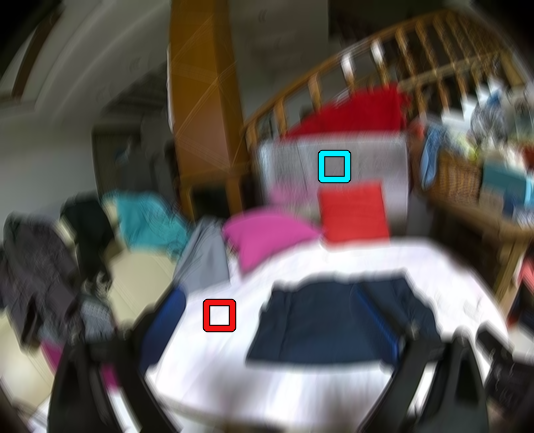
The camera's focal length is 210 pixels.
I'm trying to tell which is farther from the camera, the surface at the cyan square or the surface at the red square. The surface at the cyan square
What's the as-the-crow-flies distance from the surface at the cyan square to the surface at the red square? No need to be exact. 104 centimeters
